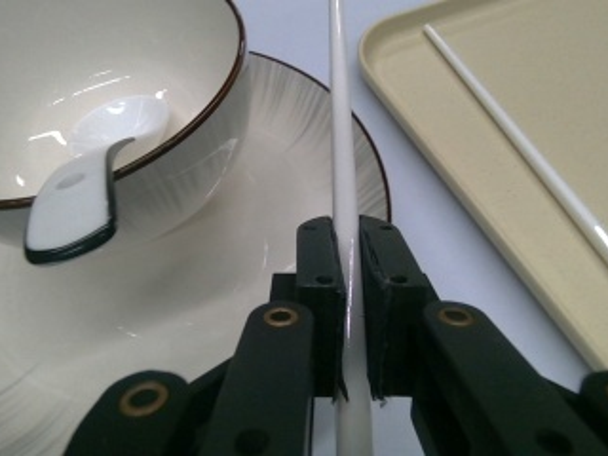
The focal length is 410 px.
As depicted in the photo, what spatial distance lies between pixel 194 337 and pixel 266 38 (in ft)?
0.587

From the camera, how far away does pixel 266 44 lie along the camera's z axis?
0.787 feet

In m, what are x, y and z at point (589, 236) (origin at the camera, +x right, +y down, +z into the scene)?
(0.115, 0.003, 0.165)

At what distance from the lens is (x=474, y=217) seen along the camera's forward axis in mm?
170

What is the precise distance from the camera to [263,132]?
19.2cm

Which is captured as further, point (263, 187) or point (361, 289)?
point (263, 187)

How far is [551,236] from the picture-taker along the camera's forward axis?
16.6 centimetres

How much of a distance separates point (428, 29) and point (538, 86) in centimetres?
6.8

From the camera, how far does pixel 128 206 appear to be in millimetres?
110

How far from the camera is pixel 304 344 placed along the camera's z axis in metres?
0.065

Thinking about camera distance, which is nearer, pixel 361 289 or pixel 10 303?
pixel 361 289

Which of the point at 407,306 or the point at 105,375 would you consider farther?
the point at 105,375

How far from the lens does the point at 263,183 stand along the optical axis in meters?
0.181

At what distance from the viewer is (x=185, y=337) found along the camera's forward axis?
148 mm

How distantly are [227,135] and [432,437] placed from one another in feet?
0.315

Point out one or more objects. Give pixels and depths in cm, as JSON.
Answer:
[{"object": "white chopstick", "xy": [342, 143], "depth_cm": 12.9}, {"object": "bowl", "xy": [42, 84], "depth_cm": 16.1}, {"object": "white spoon", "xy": [90, 179], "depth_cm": 8.6}]

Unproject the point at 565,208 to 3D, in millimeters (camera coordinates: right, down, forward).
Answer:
(109, -8, 172)

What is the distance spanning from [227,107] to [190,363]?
3.43 inches
